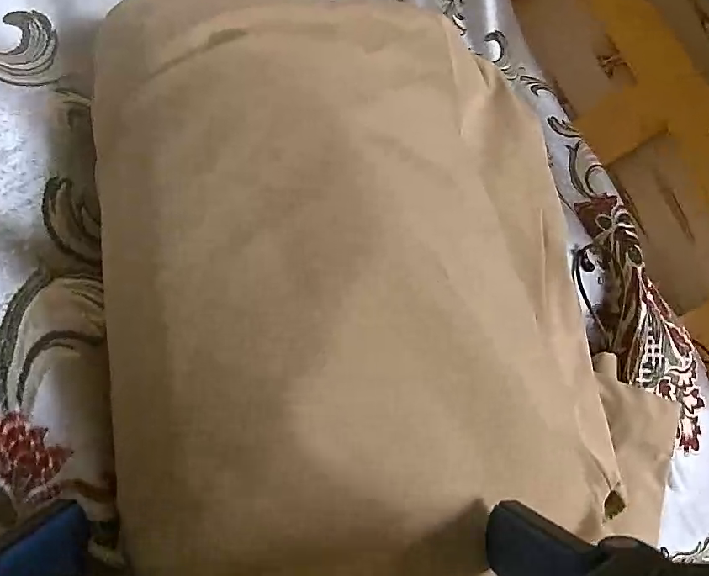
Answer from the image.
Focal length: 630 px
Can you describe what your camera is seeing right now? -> A folded tan cloth item lies on a white patterned fabric with dark scrolls and red floral designs, with the tips of my gripper at the bottom of the view.
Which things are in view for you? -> I can see a folded piece of cloth, a patterned fabric under it, a yellow-and-brown surface at the upper right, and my gripper's fingers.
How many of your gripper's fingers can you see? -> Two fingers.
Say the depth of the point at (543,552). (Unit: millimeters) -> 111
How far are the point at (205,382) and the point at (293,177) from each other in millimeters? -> 59
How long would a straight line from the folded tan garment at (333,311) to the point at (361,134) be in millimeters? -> 58
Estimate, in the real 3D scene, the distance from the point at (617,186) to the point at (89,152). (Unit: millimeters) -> 443
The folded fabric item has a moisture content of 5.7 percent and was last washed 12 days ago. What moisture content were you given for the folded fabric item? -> 5.7 percent.
